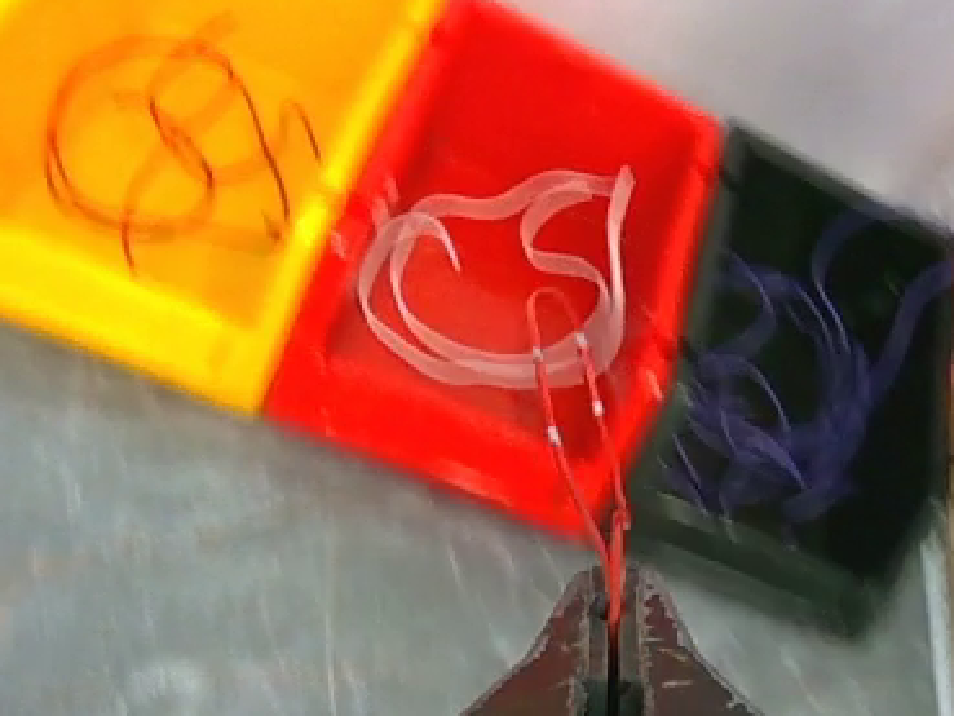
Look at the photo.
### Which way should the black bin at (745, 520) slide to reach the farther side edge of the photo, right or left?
left

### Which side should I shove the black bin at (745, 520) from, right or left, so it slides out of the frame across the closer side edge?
left

